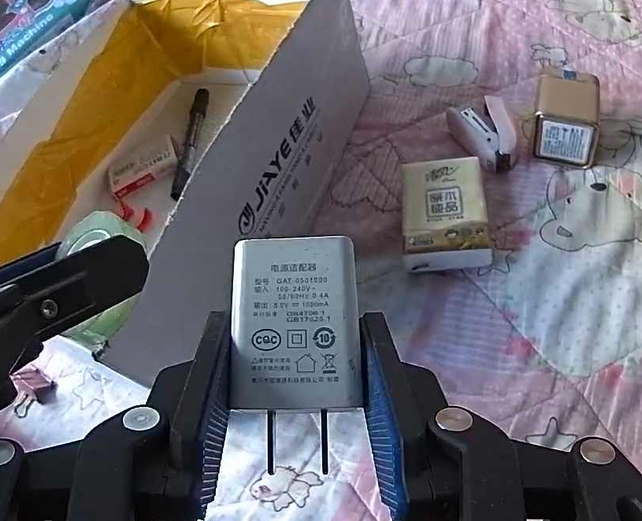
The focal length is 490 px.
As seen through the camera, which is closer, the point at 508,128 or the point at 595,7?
the point at 508,128

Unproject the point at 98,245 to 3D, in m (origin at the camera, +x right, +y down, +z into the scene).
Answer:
(-0.065, -0.003, 0.132)

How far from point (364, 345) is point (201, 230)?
0.14 m

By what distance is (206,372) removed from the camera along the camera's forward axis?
96 millimetres

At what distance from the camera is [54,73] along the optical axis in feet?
1.15

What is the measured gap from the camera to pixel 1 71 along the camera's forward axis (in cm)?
60.6

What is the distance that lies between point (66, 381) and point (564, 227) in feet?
1.23

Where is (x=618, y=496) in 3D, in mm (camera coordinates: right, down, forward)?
(48, 39, 60)

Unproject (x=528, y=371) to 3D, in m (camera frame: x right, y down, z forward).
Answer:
(0.117, 0.065, 0.254)

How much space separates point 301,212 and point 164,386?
240 millimetres

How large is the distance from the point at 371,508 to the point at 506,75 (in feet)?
1.14

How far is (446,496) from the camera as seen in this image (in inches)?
2.78

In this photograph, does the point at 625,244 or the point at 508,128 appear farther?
the point at 508,128

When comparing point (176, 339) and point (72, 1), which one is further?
point (72, 1)

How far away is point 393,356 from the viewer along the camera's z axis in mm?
103

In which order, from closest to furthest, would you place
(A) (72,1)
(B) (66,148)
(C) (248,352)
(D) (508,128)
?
(C) (248,352)
(D) (508,128)
(B) (66,148)
(A) (72,1)

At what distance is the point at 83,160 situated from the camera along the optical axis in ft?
1.31

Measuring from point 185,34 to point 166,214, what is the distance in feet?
0.60

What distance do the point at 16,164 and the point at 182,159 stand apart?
146mm

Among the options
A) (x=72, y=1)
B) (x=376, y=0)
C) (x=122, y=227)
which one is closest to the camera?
(x=122, y=227)

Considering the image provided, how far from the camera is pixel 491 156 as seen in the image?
317 millimetres

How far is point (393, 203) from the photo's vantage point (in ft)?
1.11

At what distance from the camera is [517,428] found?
0.24m
